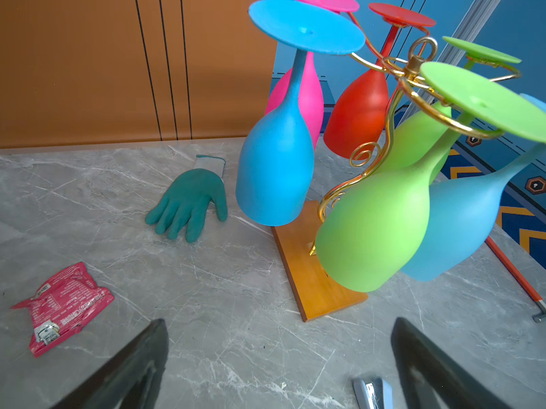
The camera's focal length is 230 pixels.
how much further does the gripper need to advance to be level with the red snack packet
I need it in cm.
=> 15.8
What side-to-side motion aligns the claw with the red snack packet? I need it in cm. Count right as positive.
=> -27.6
how far to the teal glove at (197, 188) from the fingertips
I need it in cm.
=> 41.0
